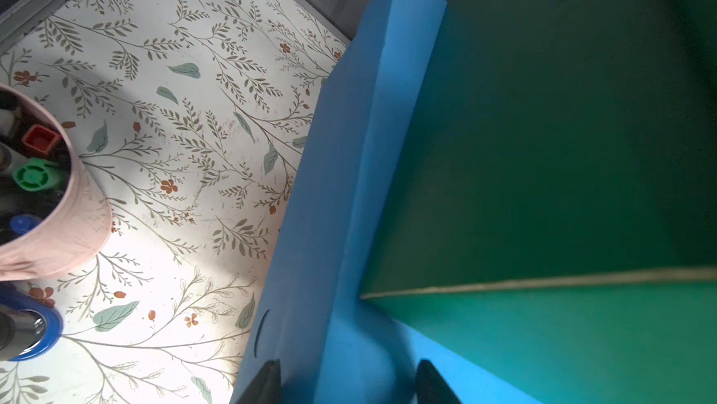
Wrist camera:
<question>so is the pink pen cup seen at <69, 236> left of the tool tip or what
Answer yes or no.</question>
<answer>Yes</answer>
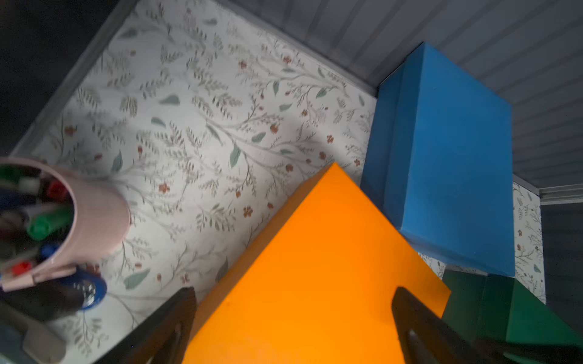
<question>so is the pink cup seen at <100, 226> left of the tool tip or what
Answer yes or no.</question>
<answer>Yes</answer>
